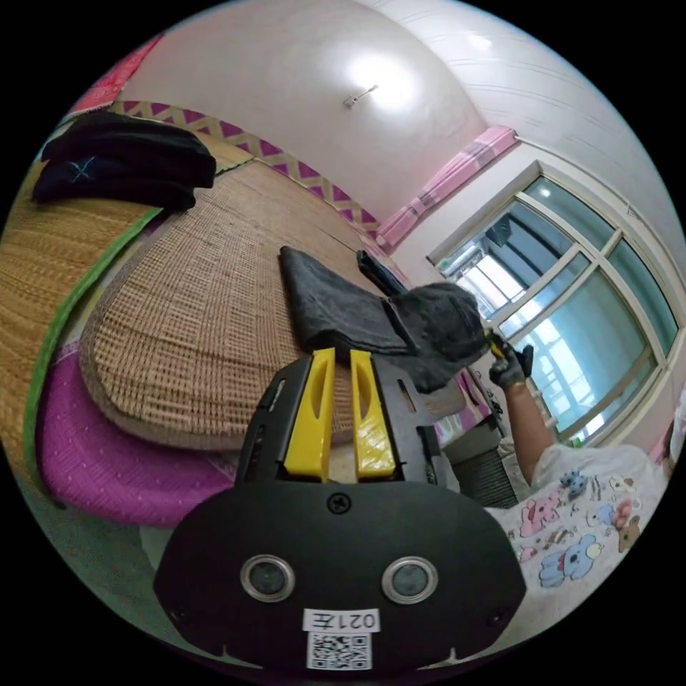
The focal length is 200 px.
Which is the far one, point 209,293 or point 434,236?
point 434,236

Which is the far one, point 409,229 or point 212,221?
point 409,229

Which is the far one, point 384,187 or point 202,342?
point 384,187

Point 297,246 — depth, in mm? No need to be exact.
about 582 mm

